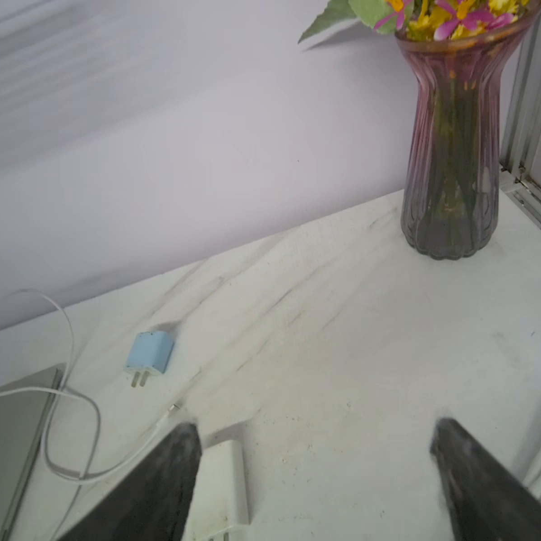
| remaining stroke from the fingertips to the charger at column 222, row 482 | 9.5 cm |
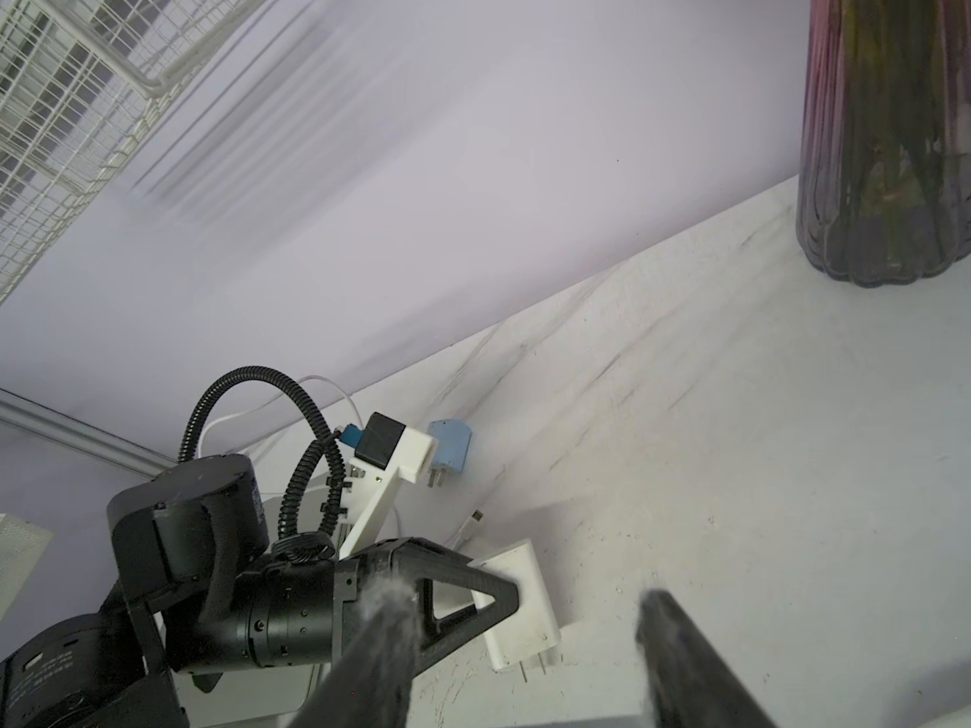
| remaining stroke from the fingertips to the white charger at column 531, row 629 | 11.3 cm |
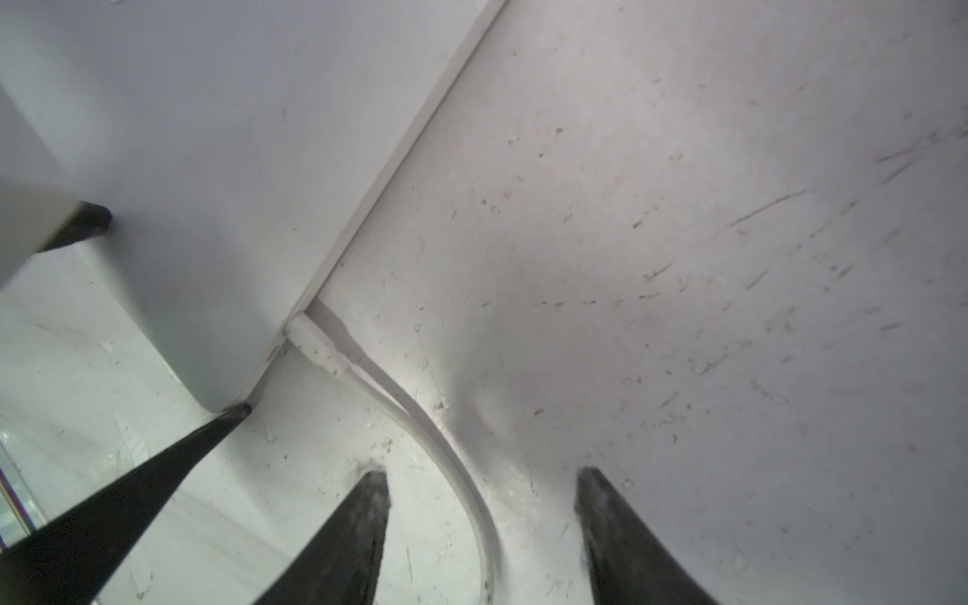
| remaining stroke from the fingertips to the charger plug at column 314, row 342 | 4.9 cm |
